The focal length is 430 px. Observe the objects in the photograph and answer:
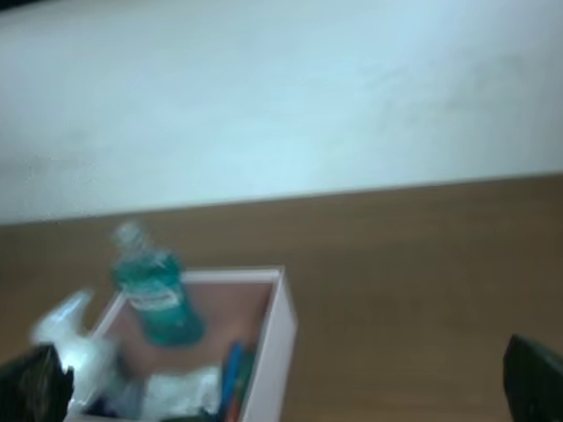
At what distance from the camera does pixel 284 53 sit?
63.7 centimetres

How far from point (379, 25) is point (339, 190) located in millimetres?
279

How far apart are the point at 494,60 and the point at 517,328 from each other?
365 mm

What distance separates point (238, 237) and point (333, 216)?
0.160 meters

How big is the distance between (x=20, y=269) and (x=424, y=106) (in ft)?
2.447

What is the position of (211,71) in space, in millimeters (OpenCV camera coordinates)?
(-110, -221, 669)

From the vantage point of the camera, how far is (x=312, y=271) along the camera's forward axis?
595mm

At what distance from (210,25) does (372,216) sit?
38.1 cm

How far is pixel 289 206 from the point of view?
0.748 meters

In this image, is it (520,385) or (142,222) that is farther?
(142,222)

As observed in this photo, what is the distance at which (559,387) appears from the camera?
7.6 centimetres

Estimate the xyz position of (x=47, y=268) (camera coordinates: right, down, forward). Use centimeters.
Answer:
(-41.5, 10.1, 73.8)

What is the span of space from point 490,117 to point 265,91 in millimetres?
343

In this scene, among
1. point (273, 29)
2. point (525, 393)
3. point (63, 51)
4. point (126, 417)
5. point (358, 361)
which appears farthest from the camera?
point (63, 51)

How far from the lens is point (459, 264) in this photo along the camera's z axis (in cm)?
55.3

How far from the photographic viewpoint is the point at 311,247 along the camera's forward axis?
0.643 m

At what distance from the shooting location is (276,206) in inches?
29.75

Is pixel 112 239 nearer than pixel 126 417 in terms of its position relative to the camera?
No

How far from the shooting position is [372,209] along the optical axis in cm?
69.5

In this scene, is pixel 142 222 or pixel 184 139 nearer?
pixel 184 139

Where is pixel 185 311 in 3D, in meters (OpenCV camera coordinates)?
(-0.114, 0.119, 0.501)

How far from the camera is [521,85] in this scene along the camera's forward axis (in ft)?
2.015

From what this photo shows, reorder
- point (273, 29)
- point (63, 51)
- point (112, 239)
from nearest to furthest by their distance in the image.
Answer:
1. point (273, 29)
2. point (63, 51)
3. point (112, 239)
